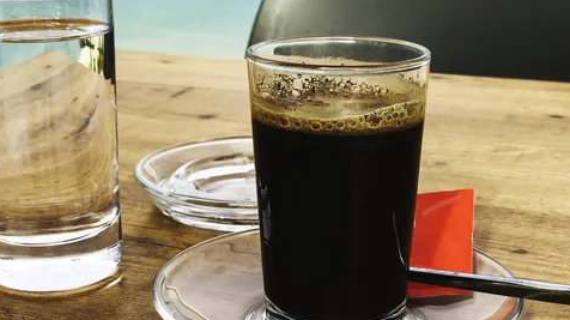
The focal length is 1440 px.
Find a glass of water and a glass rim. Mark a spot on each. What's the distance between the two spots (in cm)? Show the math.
Glass of water: pixel (44, 128), depth: about 58.4 cm
Glass rim: pixel (337, 70), depth: about 51.8 cm
Offset in the image plane: about 11.6 cm
Depth offset = 58.4 - 51.8 = 6.6 cm
Straight-line distance = sqrt(offset in the image plane^2 + depth offset^2) = sqrt(11.6^2 + 6.6^2) = 13.3 cm
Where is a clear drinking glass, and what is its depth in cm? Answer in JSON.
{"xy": [338, 186], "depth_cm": 53.6}
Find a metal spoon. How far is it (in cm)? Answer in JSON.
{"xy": [507, 287], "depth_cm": 55.5}
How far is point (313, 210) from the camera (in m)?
0.540
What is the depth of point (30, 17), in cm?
58.7
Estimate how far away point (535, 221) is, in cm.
68.9
